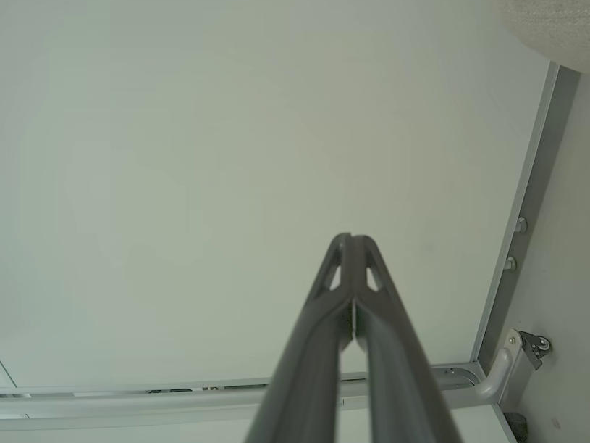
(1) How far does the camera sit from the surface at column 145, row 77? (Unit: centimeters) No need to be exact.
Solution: 60 centimeters.
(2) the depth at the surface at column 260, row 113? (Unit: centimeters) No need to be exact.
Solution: 61 centimeters.
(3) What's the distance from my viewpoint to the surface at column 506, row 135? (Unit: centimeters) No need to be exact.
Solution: 60 centimeters.
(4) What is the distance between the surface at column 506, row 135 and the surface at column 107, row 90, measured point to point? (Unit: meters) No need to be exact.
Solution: 0.69 meters.
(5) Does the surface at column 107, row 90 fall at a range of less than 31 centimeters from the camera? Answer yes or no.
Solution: No.
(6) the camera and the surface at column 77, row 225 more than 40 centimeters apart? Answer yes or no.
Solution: Yes.
